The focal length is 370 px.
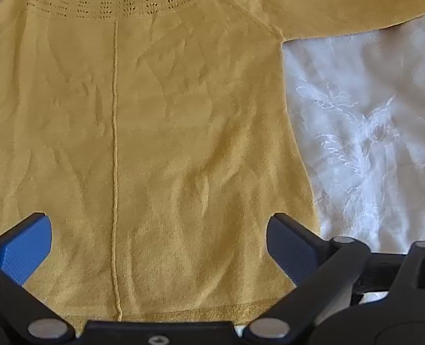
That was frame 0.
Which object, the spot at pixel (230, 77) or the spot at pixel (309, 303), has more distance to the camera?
Looks like the spot at pixel (230, 77).
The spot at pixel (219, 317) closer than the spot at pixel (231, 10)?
yes
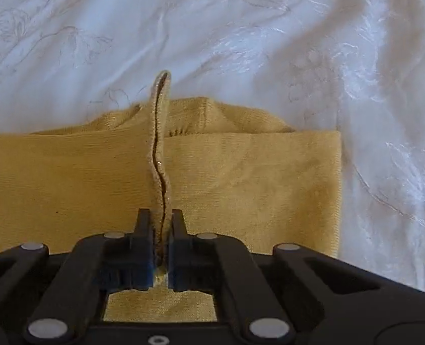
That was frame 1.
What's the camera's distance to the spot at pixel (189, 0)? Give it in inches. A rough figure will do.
I'd say 11 inches.
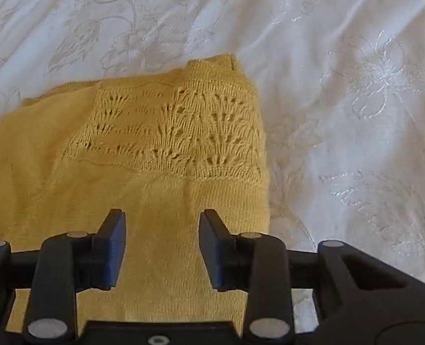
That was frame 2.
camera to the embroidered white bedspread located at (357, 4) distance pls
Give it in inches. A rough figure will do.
Roughly 9 inches.
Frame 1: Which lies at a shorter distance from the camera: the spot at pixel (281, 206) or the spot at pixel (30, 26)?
The spot at pixel (281, 206) is the nearer one.
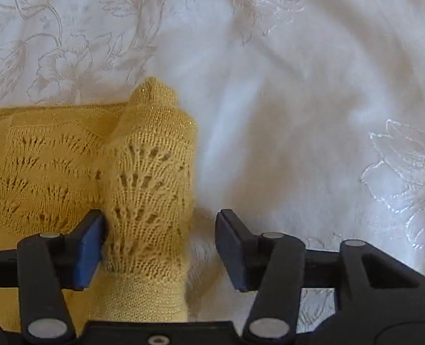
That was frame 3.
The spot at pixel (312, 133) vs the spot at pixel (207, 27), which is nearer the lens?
It looks like the spot at pixel (312, 133) is nearer.
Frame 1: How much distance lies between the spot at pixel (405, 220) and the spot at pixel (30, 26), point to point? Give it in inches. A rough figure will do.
I get 13 inches.
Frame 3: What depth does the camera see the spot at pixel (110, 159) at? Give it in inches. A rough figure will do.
5 inches, roughly.
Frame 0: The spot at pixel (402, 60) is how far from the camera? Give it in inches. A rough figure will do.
I'd say 16 inches.
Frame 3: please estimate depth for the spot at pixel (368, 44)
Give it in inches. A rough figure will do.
Roughly 6 inches from the viewpoint.
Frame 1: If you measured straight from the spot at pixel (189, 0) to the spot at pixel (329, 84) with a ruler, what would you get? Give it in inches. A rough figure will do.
Somewhere around 5 inches.
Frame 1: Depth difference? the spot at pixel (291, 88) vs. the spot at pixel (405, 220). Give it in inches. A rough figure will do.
That's about 2 inches.
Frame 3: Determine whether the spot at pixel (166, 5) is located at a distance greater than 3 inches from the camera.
yes
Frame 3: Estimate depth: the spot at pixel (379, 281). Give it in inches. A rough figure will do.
The depth is 3 inches.
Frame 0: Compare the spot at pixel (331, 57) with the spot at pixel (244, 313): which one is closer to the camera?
I'd say the spot at pixel (244, 313).
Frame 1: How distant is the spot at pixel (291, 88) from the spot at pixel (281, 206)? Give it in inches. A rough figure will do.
I'd say 3 inches.
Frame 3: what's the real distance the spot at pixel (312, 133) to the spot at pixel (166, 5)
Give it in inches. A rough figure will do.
Roughly 5 inches.
